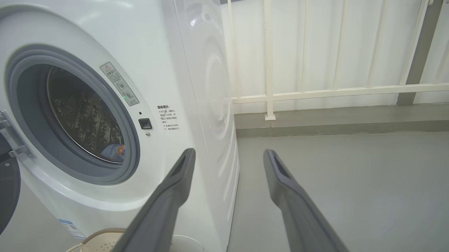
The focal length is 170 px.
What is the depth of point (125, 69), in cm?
26.5
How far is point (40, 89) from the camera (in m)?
0.41
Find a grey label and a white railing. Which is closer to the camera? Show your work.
Grey label: pixel (108, 68), depth ≈ 28.9 cm
White railing: pixel (370, 89), depth ≈ 94.3 cm
Compare the depths: 28.9 < 94.3
Closer to the camera: grey label
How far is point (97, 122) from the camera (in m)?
0.53
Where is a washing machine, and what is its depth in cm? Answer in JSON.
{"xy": [116, 100], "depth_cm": 31.6}
